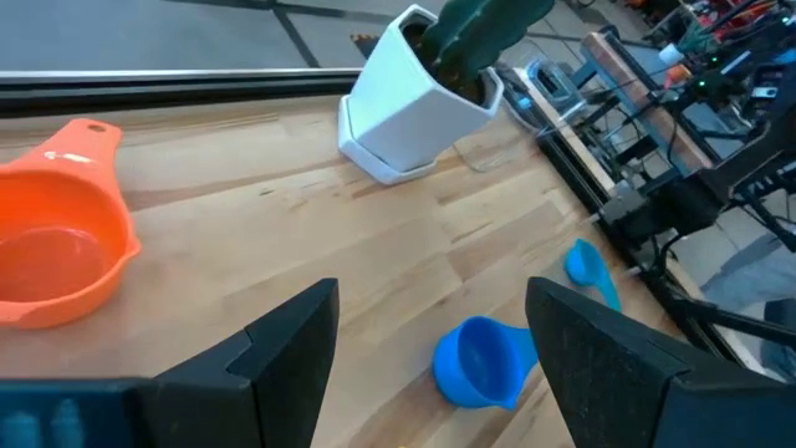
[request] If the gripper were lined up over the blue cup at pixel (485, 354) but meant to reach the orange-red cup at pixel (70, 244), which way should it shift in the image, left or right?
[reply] Left
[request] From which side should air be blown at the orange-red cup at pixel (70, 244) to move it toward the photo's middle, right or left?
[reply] Left
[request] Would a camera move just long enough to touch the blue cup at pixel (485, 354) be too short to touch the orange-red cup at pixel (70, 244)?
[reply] No
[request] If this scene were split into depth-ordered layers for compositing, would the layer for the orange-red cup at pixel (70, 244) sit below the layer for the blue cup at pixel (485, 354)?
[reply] No
